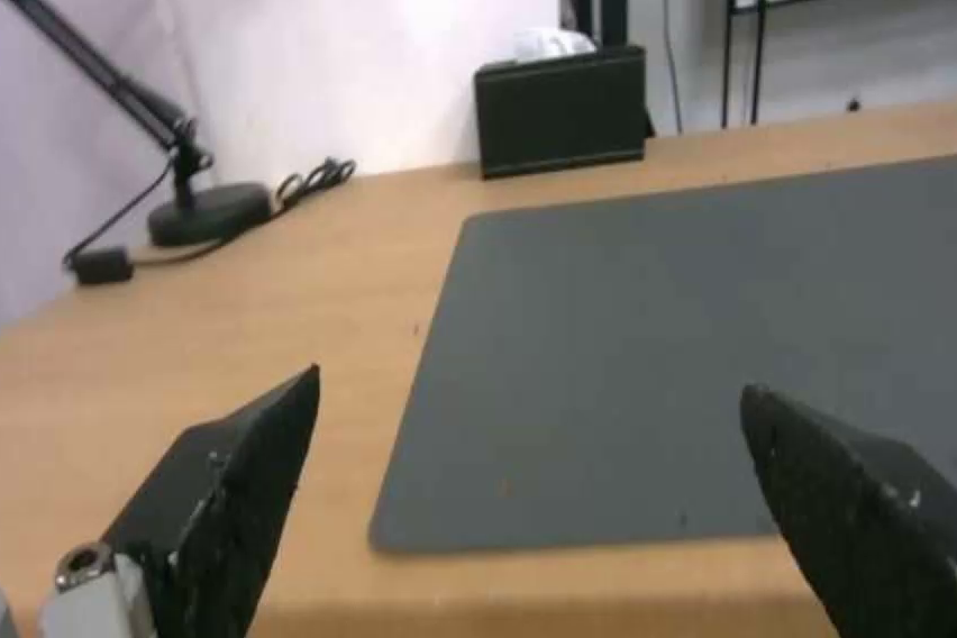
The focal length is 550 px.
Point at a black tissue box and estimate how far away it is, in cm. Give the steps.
Position in the image: (571, 110)
Edges: (477, 122), (643, 101)
Size in pixels = √((643 − 477)² + (122 − 101)²) = 167 px
Actual size ≈ 19.1 cm
Distance from the camera = focal length × actual size ÷ size in pixels = 550 × 19.1 ÷ 167 = 62.9 cm
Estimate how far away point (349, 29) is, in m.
0.73
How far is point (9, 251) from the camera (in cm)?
81.6
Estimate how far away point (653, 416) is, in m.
0.26
